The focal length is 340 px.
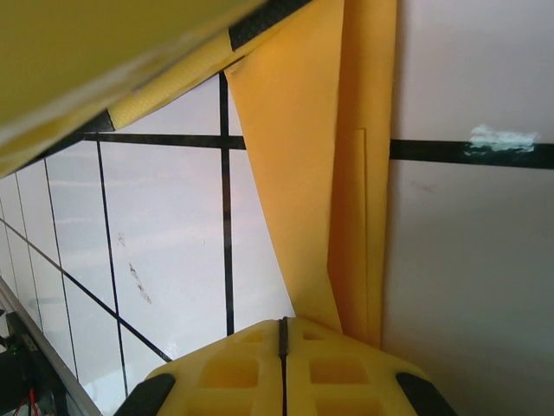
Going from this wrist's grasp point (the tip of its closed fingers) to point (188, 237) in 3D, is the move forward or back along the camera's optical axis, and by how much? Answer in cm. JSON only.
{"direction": "forward", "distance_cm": 3.6}

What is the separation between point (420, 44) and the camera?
0.208ft

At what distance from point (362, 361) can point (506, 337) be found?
0.027m

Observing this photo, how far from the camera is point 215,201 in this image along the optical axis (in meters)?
0.114

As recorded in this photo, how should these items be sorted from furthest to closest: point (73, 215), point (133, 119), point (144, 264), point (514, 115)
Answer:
point (73, 215) > point (144, 264) > point (133, 119) > point (514, 115)

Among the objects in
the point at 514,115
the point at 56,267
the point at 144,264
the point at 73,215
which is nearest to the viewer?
the point at 514,115

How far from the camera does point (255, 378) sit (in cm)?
7.0

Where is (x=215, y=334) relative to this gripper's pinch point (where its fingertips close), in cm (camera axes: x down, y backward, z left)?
(1.2, -3.5, 2.5)

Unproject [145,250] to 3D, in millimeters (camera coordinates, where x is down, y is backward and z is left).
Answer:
(18, -155, 60)

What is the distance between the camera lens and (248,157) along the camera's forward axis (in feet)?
0.326

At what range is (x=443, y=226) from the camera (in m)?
0.066

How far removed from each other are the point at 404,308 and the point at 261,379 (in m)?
0.034

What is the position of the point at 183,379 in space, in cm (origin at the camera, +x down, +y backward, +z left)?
(3.0, -6.2, 1.7)

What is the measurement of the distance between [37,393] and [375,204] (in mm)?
440

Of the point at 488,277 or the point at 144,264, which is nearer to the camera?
the point at 488,277

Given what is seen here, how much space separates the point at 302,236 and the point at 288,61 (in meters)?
0.041

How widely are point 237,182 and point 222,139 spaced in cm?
1.4

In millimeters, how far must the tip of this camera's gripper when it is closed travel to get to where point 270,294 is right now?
14

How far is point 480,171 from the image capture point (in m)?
0.060

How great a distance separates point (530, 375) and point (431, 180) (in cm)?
3.9

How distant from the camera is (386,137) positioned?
0.226 feet

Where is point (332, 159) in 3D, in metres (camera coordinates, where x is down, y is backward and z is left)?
(-0.011, -0.075, -0.012)

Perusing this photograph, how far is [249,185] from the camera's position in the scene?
101mm

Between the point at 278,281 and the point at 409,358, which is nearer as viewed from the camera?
the point at 409,358

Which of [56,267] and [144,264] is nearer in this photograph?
[144,264]

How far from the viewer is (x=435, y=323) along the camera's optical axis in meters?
0.070

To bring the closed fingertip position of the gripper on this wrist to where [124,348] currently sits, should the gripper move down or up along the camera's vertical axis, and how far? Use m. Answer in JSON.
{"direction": "down", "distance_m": 0.045}
